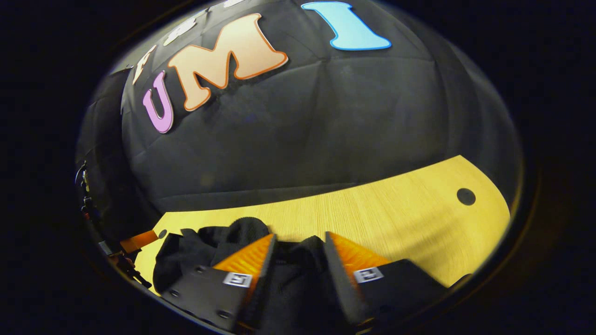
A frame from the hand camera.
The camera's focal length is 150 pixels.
Input: Depth of the spot at (x=201, y=247) from the viewer?
Output: 0.225 meters
Input: How far is the spot at (x=362, y=198) from me, looking through this camera?
Output: 0.270 meters
Input: how far away is the spot at (x=346, y=119) from the camera in this shot
Output: 0.313 meters
Input: What's the distance from my viewpoint to the spot at (x=186, y=203)?
Output: 0.610 meters
Input: Please tell me the depth of the spot at (x=239, y=213) as seen from the camera.
Output: 0.346 meters
